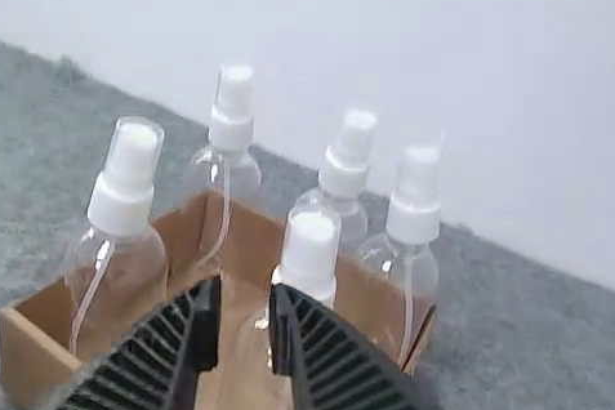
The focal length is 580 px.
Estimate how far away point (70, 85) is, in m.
0.574
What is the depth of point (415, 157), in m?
0.251
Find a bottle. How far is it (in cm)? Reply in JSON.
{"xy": [114, 270], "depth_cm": 23.6}
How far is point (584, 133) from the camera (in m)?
0.439
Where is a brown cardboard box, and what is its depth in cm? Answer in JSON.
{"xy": [36, 360], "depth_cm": 24.7}
